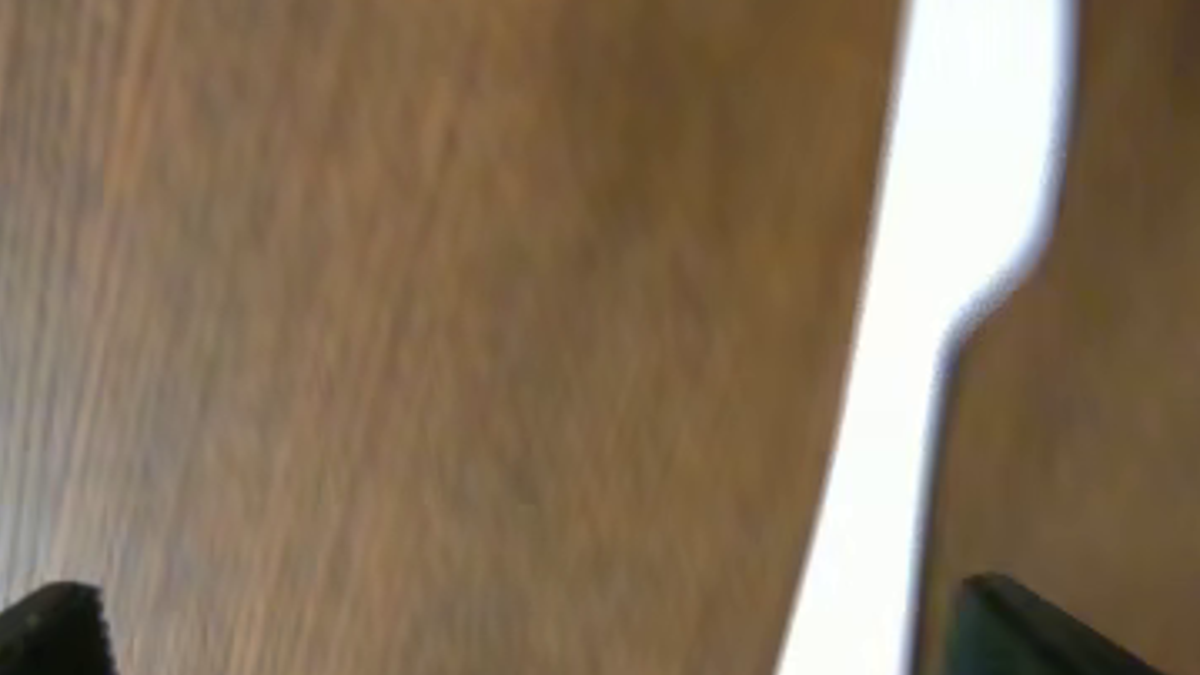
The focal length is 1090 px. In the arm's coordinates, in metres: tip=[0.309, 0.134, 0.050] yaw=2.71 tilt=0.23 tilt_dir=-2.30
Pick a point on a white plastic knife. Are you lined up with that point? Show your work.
White plastic knife: pixel (967, 198)
Spot straight below the gripper: (498, 391)
Gap right in the image ≈ 0.065 m
Gap up in the image ≈ 0.028 m
Image right, in the arm's axes = (cos(yaw), sin(yaw)) = (cos(2.71), sin(2.71)) = (-0.908, 0.418)
Image up, in the arm's axes = (-sin(yaw), cos(yaw)) = (-0.418, -0.908)
Move = gap right · image right + gap up · image up = 0.065 · (-0.908, 0.418) + 0.028 · (-0.418, -0.908) = (-0.071, 0.002) m
New position = tip + move = (0.309, 0.134) + (-0.071, 0.002) = (0.238, 0.136) m
Length of the move = √((-0.071)² + 0.002²) = 0.071 m
Lined up (within 0.02 m)? 0.071 ≥ 0.02, so no
